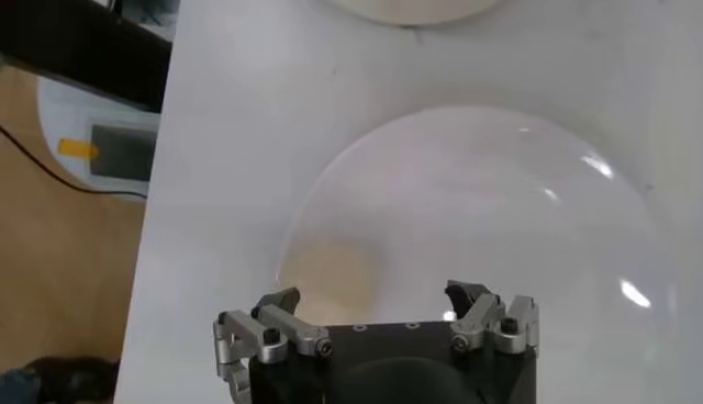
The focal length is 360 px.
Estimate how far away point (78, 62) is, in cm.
66.8
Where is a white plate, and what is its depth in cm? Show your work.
Position in the image: (469, 195)
Opposite edges: (319, 182), (673, 308)
Span in the image = sqrt((673 - 319)^2 + (308 - 182)^2) = 376 px
Actual span ≈ 32.1 cm
Distance from the camera = focal length * actual span / span in the image = 360 * 32.1 / 376 = 30.7 cm
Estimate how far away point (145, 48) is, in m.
0.771
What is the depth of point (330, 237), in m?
0.307
